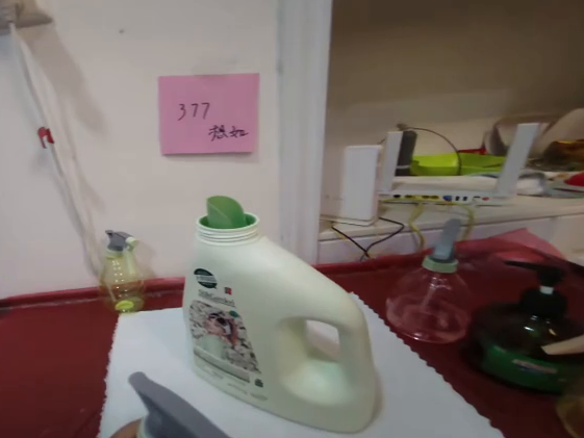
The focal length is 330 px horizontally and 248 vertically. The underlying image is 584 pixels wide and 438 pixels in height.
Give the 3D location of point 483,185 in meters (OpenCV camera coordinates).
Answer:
(0.329, -0.086, 0.808)

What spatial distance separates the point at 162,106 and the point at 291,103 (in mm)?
178

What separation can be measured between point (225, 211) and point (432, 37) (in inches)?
37.72

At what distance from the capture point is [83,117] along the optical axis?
1.257 ft

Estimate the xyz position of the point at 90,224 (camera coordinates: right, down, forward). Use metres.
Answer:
(-0.311, 0.013, 0.455)

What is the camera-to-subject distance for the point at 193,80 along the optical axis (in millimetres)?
424

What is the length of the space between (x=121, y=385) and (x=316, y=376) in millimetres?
224

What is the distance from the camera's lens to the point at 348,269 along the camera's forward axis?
0.658 meters

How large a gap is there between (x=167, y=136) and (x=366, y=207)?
388 millimetres

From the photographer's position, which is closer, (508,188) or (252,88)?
(252,88)

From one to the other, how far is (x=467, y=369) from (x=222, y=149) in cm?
45.1

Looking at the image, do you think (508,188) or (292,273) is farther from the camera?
(508,188)

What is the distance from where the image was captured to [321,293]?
29.9 centimetres

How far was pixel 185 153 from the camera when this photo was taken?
465mm

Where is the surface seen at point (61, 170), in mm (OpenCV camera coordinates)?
(-321, -95, 393)

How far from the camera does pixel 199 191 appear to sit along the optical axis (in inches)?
19.86

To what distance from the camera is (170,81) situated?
41.1 centimetres

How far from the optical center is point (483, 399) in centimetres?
43.2

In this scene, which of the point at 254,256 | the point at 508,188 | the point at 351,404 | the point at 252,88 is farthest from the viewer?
the point at 508,188

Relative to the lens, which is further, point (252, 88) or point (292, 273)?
point (252, 88)

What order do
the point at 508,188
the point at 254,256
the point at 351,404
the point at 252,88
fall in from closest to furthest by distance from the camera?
the point at 254,256
the point at 351,404
the point at 252,88
the point at 508,188

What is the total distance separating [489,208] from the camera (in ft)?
2.637

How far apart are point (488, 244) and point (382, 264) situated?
0.198m
